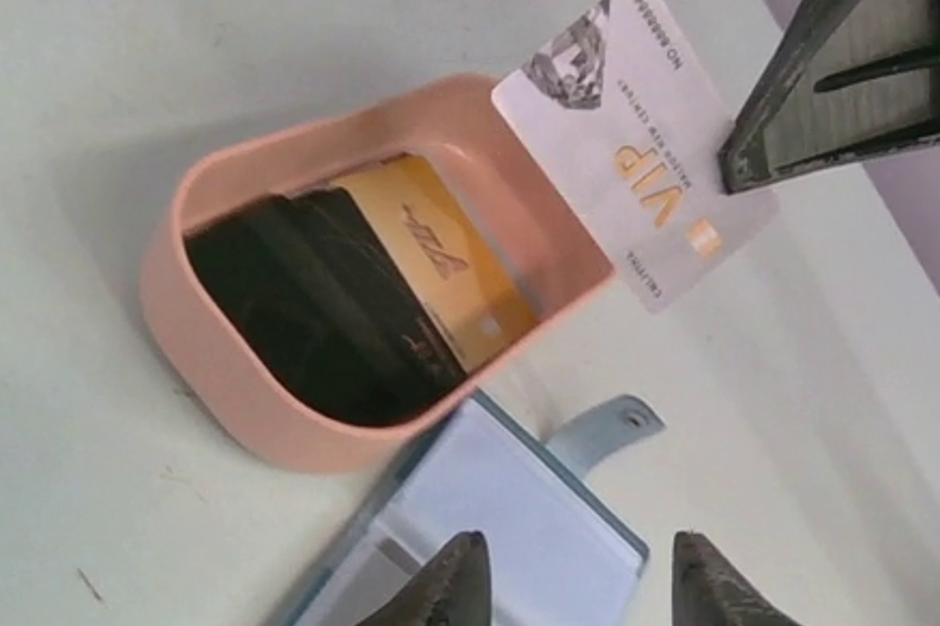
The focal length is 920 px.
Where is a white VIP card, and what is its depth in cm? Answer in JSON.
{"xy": [612, 106], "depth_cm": 25.6}
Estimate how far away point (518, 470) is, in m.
0.340
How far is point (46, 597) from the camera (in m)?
0.234
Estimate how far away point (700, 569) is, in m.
0.123
